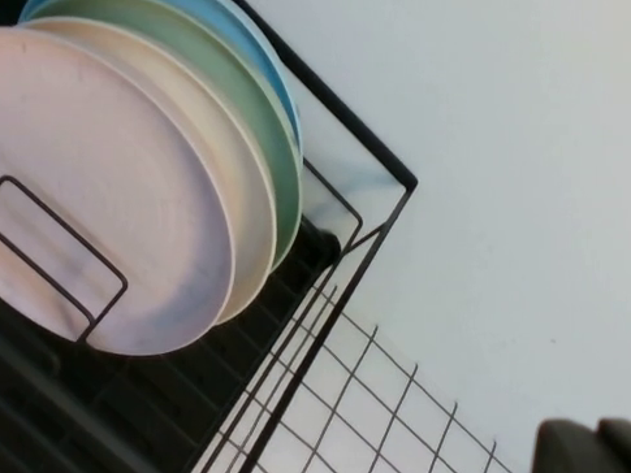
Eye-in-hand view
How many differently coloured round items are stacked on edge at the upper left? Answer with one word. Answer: Four
Please tell me the depth of the cream plate located at (x=236, y=216) as seen from the camera. Use a full sentence. Answer: Looking through the camera, the cream plate located at (x=236, y=216) is about 14.7 in away.
Roughly how far is the cream plate located at (x=236, y=216) from the spot at pixel (x=580, y=428) in the actual scene? Use a full sentence. Answer: Going straight from the cream plate located at (x=236, y=216) to the spot at pixel (x=580, y=428) covers 10.9 in.
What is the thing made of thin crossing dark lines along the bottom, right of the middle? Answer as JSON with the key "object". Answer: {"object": "black wire grid"}
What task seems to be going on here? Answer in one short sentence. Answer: Plates seem to be being put into or taken out of a dish rack.
